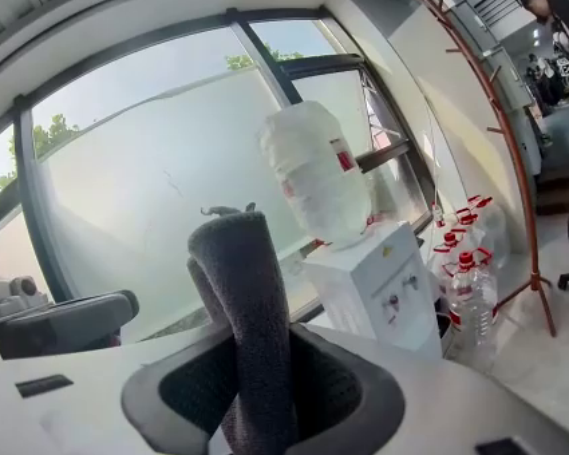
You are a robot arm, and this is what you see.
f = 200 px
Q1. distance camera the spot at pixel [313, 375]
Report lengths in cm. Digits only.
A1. 8.4

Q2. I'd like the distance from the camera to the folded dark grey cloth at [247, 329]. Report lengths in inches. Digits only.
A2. 3.5

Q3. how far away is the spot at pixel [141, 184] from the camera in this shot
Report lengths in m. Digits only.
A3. 0.946

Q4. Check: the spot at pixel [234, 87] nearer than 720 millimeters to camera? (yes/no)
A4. no

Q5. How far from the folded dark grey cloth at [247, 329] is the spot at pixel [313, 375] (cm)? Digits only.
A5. 3.9

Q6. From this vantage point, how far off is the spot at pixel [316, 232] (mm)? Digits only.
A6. 650

